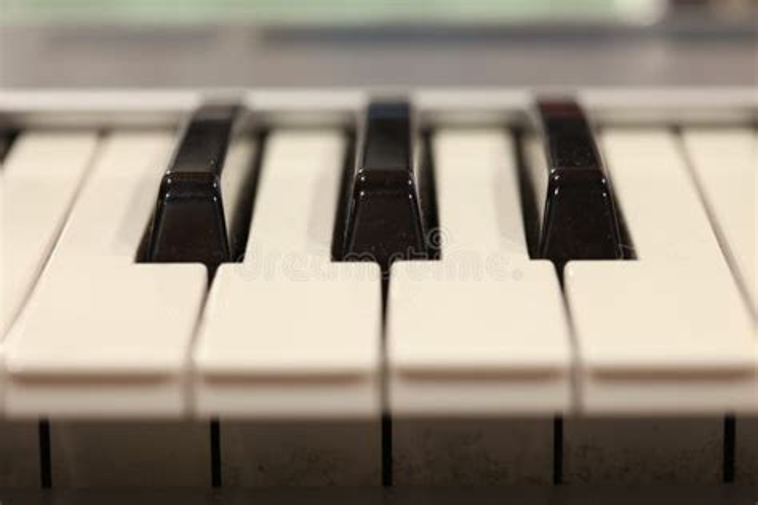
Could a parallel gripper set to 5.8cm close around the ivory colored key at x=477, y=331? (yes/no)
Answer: Yes
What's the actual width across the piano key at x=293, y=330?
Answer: Edge to edge, the piano key at x=293, y=330 spans 2.3cm.
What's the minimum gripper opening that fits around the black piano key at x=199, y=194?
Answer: A grasp on the black piano key at x=199, y=194 requires a jaw opening of about 1.3cm.
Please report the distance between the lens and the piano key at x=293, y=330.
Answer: The piano key at x=293, y=330 is at a depth of 29.0cm.
